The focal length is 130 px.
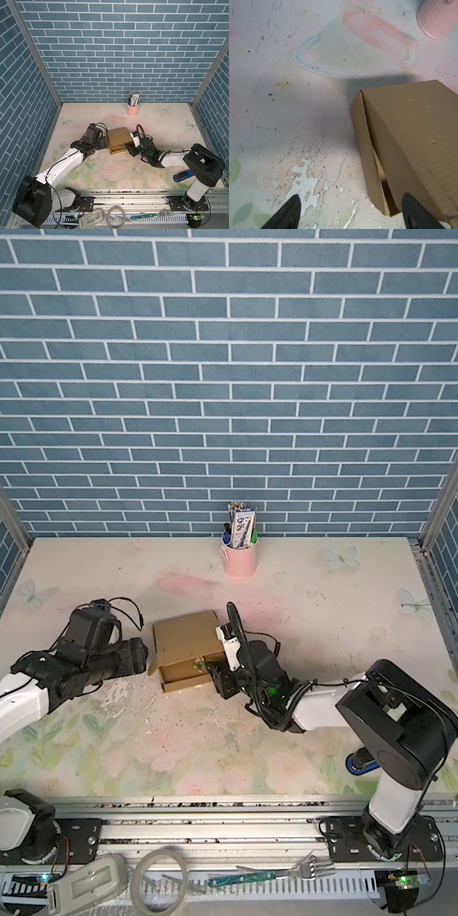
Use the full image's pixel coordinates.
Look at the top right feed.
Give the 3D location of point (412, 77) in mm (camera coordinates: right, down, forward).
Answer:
(153, -74, 281)

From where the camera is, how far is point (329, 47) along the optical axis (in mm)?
261

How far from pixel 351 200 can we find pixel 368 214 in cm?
3.6

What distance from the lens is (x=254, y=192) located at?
179 millimetres

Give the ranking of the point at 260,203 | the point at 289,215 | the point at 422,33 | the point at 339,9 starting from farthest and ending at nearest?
1. the point at 422,33
2. the point at 339,9
3. the point at 260,203
4. the point at 289,215

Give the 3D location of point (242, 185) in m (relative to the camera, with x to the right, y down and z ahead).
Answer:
(-0.140, 0.091, 0.179)

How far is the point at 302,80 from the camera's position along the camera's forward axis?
23.3 centimetres

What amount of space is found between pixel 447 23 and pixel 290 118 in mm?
377

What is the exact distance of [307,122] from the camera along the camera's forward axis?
0.708 feet

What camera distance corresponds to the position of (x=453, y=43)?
33.5cm

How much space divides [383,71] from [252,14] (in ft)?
0.84

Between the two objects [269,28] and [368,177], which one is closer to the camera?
[368,177]

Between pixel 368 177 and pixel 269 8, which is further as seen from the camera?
pixel 269 8

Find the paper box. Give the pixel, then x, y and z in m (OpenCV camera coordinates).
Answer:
(439, 139), at (0.118, 0.028, 0.149)

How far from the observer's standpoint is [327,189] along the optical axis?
0.639 ft

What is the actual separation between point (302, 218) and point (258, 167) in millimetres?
93

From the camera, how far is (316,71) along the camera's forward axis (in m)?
0.24

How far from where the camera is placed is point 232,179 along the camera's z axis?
179mm
